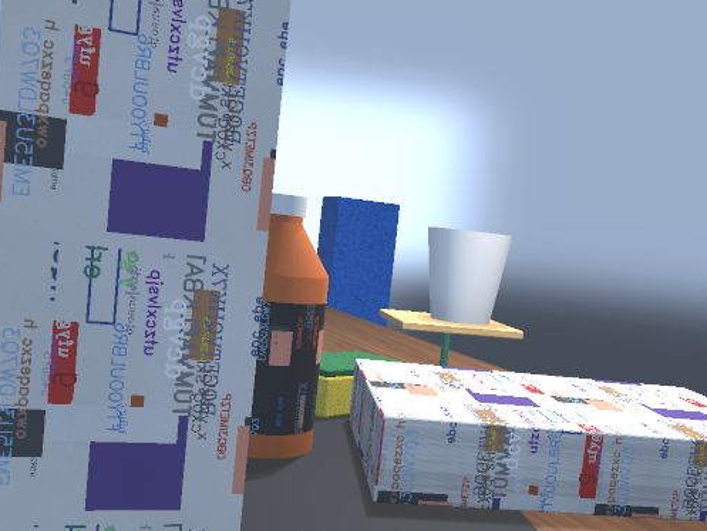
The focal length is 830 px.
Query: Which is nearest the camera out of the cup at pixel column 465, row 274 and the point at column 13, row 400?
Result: the point at column 13, row 400
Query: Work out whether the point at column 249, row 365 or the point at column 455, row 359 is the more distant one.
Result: the point at column 455, row 359
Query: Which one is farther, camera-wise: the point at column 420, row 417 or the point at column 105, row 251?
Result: the point at column 420, row 417
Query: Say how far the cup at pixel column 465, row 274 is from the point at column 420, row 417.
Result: roughly 36.8 cm
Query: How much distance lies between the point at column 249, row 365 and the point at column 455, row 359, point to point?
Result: roughly 87.8 cm
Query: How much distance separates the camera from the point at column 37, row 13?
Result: roughly 19.4 cm
